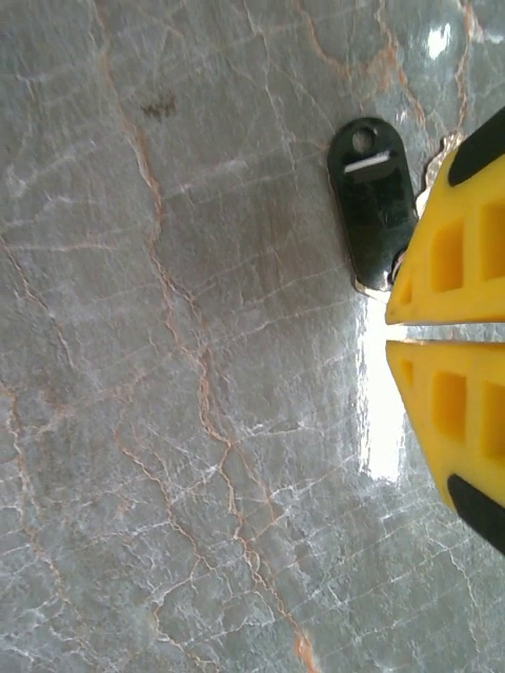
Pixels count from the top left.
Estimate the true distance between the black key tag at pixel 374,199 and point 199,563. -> 126 mm.
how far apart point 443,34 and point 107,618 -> 202 mm.
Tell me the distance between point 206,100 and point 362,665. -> 199 mm.
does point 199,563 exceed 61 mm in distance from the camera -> Yes.
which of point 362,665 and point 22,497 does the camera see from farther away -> Point 362,665.
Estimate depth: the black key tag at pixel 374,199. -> 116 mm.
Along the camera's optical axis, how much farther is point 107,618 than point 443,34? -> 21 mm.
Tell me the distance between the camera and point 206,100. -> 106 mm.
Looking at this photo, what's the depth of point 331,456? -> 133 mm.
